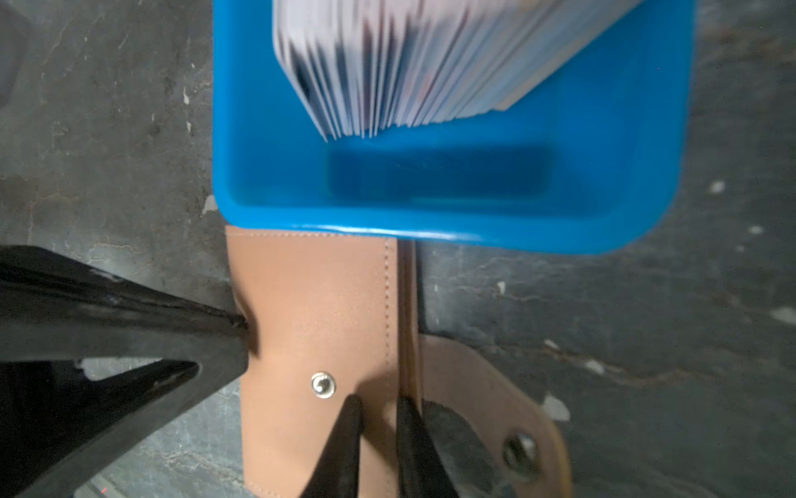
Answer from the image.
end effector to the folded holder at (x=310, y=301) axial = 0.019 meters
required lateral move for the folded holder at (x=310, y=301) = left
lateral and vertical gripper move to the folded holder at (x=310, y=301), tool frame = 0.027 meters to the left; 0.028 meters up
